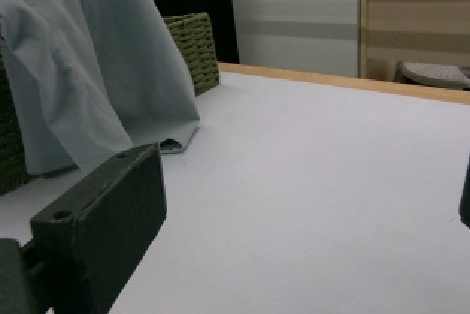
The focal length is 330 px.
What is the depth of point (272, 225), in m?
0.26
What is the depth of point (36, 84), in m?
0.30
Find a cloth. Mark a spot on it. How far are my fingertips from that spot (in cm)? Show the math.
Where the fingertips would meet: at (308, 153), depth ≈ 11.2 cm
Cloth: at (100, 78), depth ≈ 32.3 cm
Ahead = object depth - fingertip depth = 32.3 - 11.2 = 21.1 cm
Right of the fingertips ≈ -19.1 cm
Down from the fingertips ≈ -6.2 cm
Total distance = √(ahead² + right² + down²) = √(21.1² + (-19.1)² + (-6.2)²) = 29.1 cm
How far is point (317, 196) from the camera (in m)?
0.29
